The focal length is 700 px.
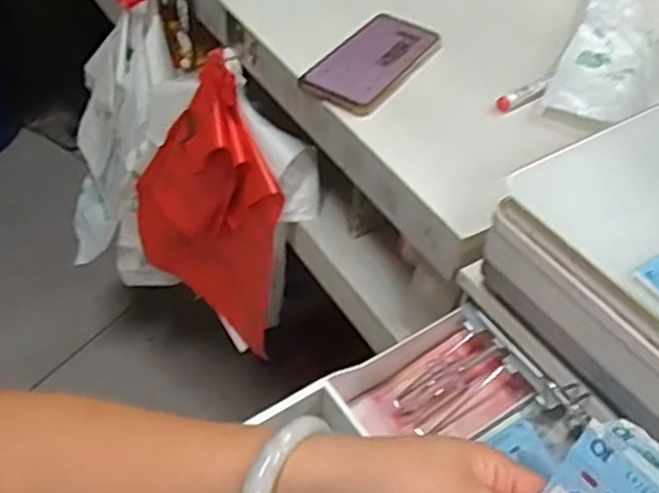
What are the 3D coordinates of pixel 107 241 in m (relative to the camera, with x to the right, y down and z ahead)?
(-0.364, -0.008, 1.142)

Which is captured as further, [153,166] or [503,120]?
[153,166]

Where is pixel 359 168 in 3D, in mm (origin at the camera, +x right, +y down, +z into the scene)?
(27, -70, 627)

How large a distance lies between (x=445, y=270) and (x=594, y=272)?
0.154 m

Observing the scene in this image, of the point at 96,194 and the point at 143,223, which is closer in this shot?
the point at 143,223

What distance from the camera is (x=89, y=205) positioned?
1.135 m

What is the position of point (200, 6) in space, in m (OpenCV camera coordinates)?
(-0.147, -0.273, 0.792)

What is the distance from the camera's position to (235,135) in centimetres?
75.9

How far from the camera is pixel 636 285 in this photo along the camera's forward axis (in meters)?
0.406

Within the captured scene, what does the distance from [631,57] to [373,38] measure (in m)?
0.256

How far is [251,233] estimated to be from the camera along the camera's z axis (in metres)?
0.813

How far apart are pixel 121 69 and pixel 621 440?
0.830 meters

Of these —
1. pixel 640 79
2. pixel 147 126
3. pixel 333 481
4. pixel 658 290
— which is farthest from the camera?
pixel 147 126

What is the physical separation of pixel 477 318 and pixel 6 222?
4.132 feet

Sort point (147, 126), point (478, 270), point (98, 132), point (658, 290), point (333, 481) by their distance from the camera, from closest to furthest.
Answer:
1. point (333, 481)
2. point (658, 290)
3. point (478, 270)
4. point (147, 126)
5. point (98, 132)

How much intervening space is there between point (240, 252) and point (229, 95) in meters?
0.202

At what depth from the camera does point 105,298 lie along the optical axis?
56.08 inches

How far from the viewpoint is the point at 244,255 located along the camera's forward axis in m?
0.854

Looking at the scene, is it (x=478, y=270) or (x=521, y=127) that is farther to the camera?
(x=521, y=127)

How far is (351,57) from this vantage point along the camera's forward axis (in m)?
0.673

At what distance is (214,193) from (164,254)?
0.581 feet

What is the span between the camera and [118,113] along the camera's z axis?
100.6cm

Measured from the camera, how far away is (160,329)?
1398 mm
